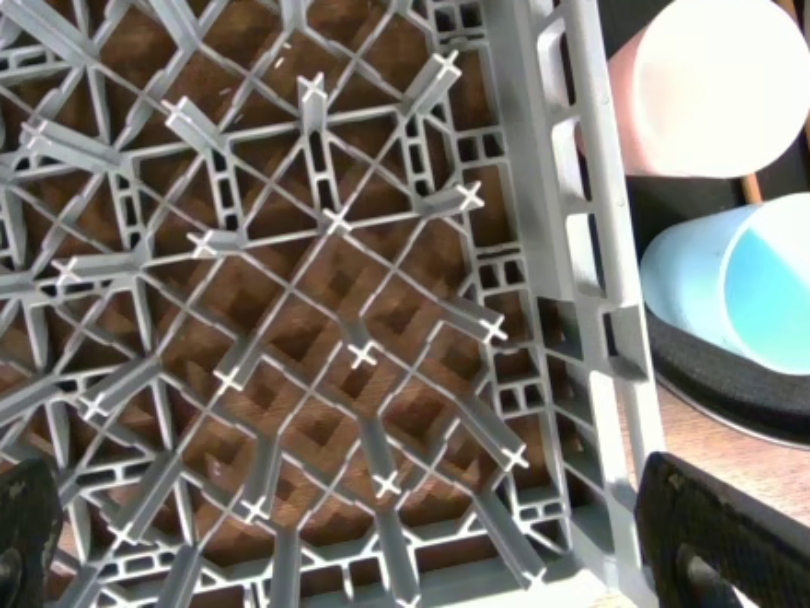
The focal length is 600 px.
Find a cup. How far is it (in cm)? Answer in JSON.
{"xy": [770, 273], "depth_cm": 29.5}
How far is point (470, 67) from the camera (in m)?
0.315
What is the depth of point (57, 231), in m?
0.304
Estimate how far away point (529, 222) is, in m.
0.304
